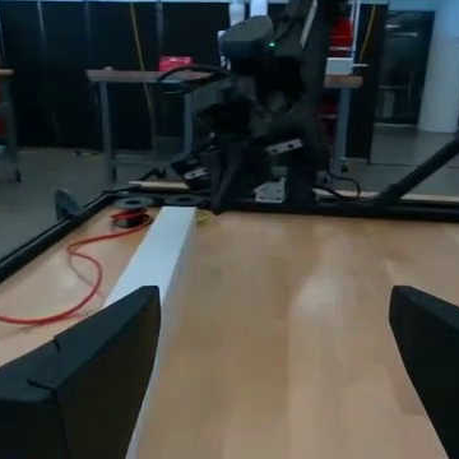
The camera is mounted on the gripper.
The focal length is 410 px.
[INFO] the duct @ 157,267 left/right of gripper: left
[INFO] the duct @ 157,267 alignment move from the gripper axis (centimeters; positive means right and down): -10.1, 12.4
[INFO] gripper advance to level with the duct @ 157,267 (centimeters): 29.4
